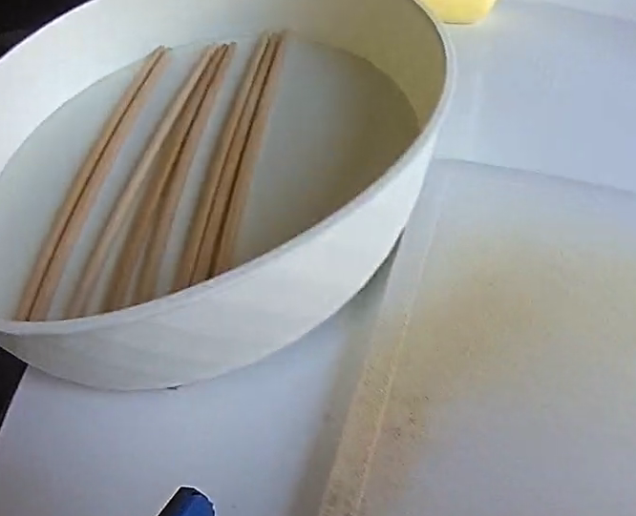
So how far away from us is the spot at <149, 109> in this picture?
a. 0.35m
b. 0.18m
c. 0.25m
Answer:
a
So how far away from us is the spot at <302, 104> in this picture?
a. 0.10m
b. 0.18m
c. 0.33m
d. 0.61m
Answer:
c
So how far away from us is the spot at <406, 509> in this picture?
a. 0.29m
b. 0.19m
Answer:
b
So how far away from us is the spot at <392, 195> in this picture?
a. 0.44m
b. 0.10m
c. 0.21m
Answer:
c
So how far away from us is the spot at <628, 68> in this picture?
a. 0.84m
b. 0.56m
c. 0.25m
d. 0.37m
Answer:
d
So how far away from us is the spot at <29, 47> in this picture?
a. 0.20m
b. 0.34m
Answer:
b
distance the spot at <628, 68> and the spot at <392, 195>
a. 0.28m
b. 0.15m
Answer:
a
